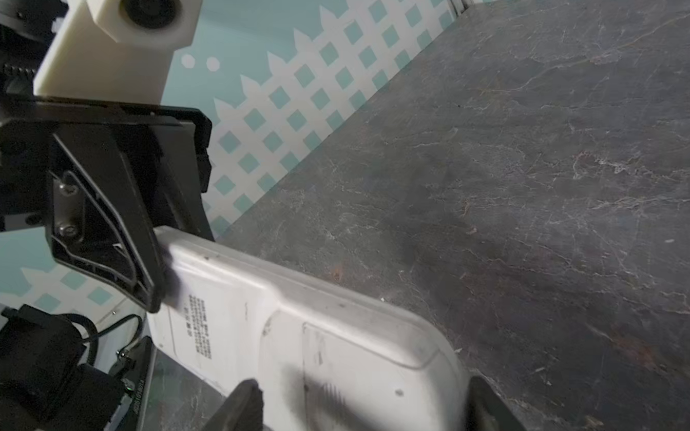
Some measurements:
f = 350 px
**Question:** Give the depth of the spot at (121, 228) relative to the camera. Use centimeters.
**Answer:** Somewhere near 14.3cm.

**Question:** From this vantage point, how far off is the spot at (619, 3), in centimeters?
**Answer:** Around 34.7cm.

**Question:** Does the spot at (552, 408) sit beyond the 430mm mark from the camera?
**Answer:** nope

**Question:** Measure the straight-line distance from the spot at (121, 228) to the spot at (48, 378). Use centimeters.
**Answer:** Close to 30.6cm.

